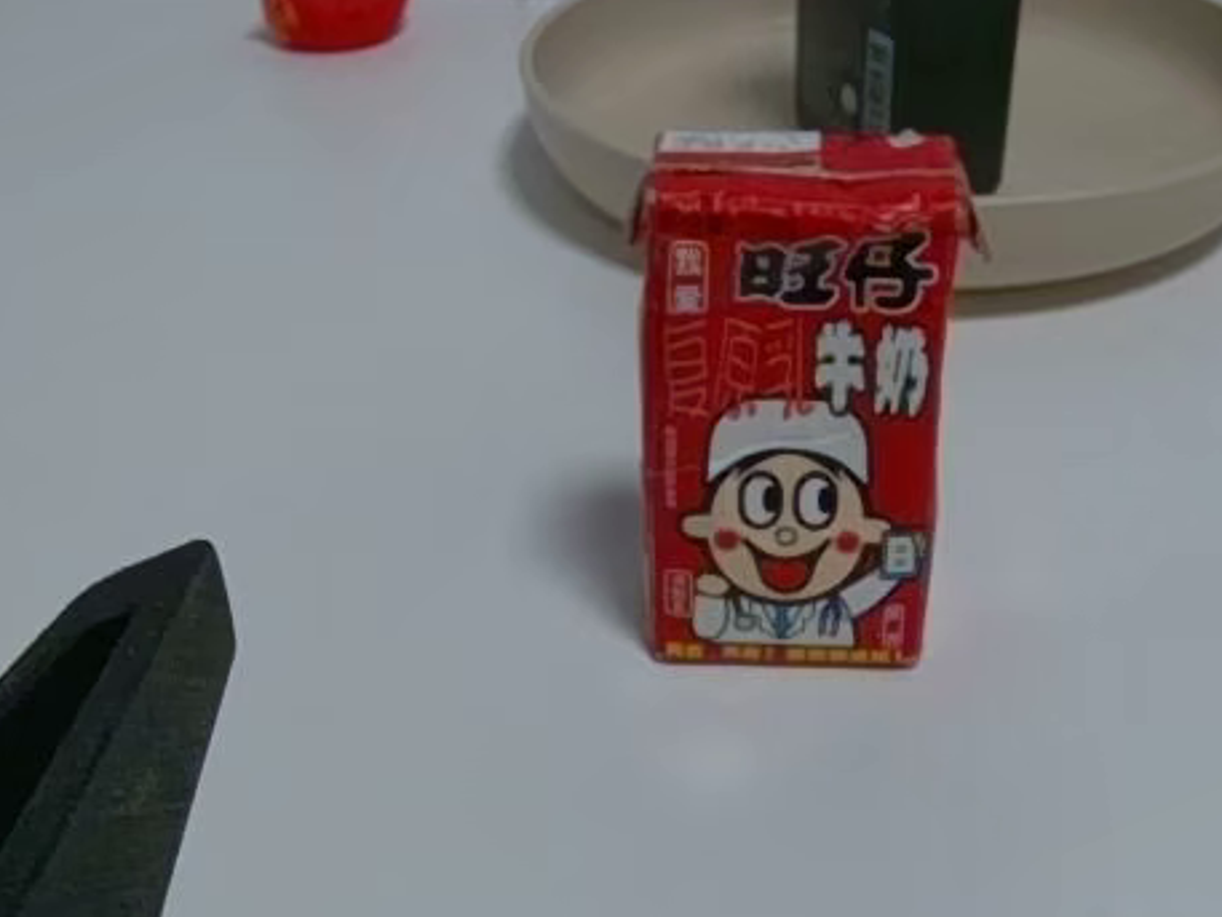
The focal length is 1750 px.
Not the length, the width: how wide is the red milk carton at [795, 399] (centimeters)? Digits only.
4.9

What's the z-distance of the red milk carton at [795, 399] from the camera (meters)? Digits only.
0.285

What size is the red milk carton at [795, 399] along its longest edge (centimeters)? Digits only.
9.2

